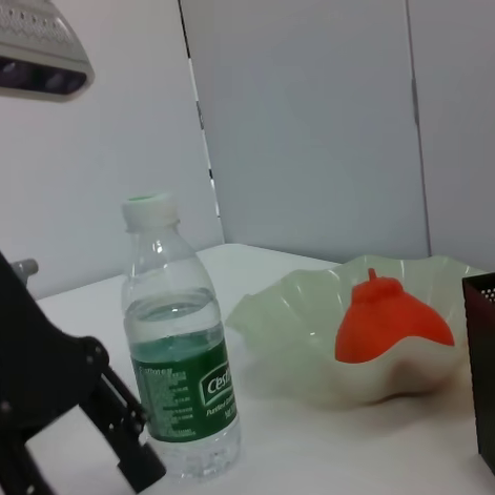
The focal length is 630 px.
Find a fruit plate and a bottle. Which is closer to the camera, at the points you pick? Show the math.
Fruit plate: at (287, 323), depth ≈ 57.0 cm
Bottle: at (170, 307), depth ≈ 38.0 cm
Comparison: 38.0 < 57.0
Closer to the camera: bottle
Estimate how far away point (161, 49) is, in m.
0.93
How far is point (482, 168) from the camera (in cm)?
61.7
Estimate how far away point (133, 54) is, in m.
0.91
